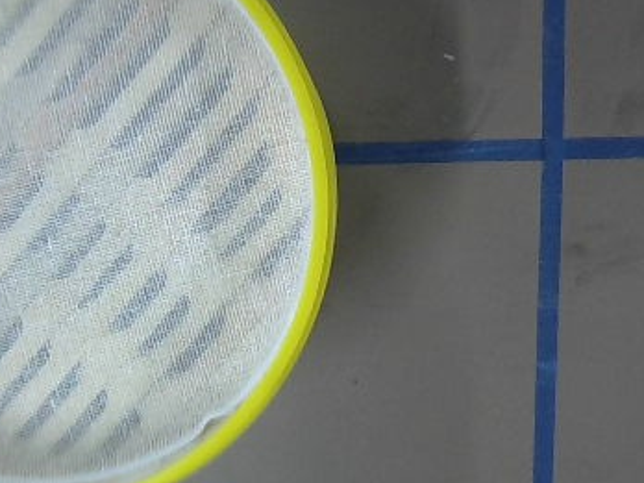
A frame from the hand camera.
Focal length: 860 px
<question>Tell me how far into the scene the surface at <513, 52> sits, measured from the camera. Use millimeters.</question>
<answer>Somewhere near 389 mm.</answer>
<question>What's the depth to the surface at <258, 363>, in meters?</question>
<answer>0.315 m, roughly.</answer>
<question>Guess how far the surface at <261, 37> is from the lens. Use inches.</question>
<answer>It's 10.9 in away.</answer>
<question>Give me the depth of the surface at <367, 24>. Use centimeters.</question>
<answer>The depth is 38.8 cm.</answer>
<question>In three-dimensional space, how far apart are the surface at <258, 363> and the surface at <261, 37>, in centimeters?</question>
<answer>Somewhere around 11.7 cm.</answer>
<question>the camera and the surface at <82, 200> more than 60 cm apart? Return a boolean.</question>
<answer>False</answer>
